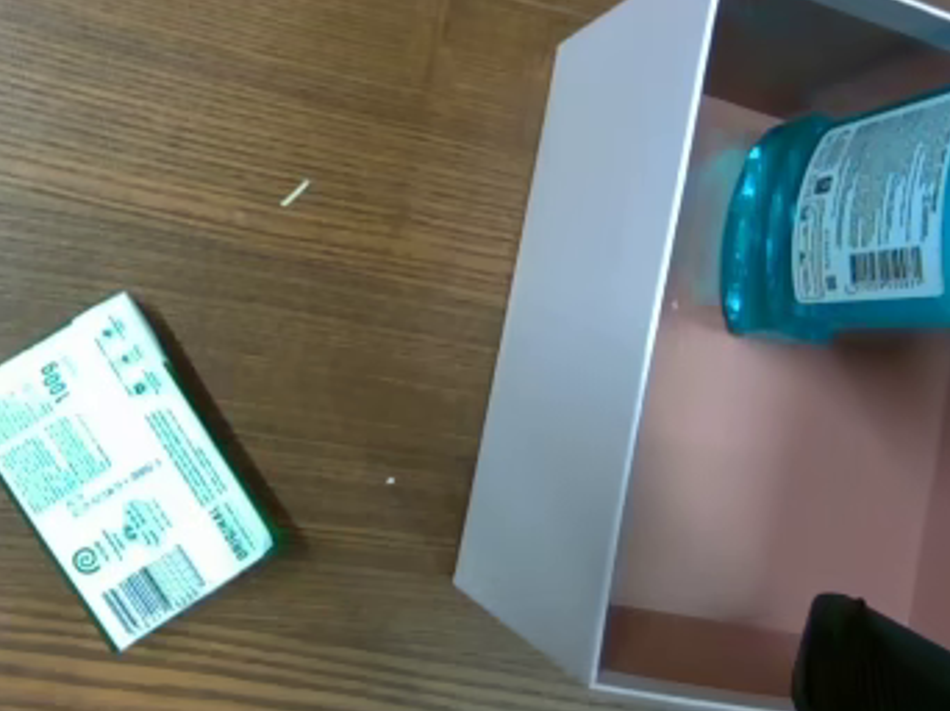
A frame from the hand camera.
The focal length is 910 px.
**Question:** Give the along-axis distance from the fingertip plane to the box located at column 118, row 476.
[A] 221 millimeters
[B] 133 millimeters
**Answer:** [B]

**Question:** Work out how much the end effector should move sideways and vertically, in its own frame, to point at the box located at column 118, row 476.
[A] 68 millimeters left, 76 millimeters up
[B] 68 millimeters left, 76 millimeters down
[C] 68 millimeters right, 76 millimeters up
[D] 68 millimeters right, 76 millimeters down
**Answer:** [B]

